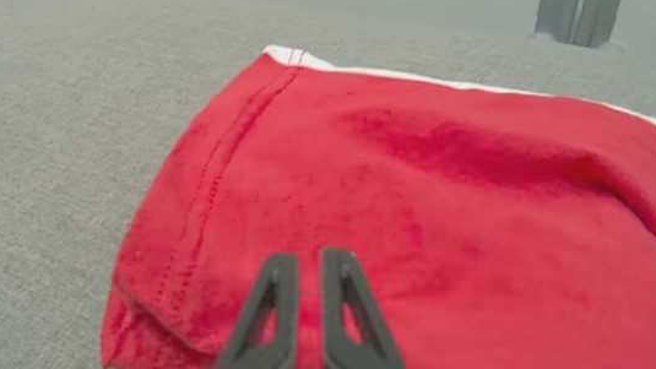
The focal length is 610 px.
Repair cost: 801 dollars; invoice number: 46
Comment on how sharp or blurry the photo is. The photo is soft and somewhat blurry, with little fine detail.
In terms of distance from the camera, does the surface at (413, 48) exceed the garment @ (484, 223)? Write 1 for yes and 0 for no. 1
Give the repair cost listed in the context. The repair cost is 801 dollars.
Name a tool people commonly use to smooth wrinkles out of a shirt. A clothes iron
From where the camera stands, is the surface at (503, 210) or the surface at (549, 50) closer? the surface at (503, 210)
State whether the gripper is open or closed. The gripper looks nearly closed, with only a narrow gap between its fingers.
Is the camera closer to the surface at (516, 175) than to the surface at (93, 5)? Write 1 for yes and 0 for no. 1
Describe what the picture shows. A dark gripper is positioned over a soft red cloth with a white edge, lying on a grey textured surface.
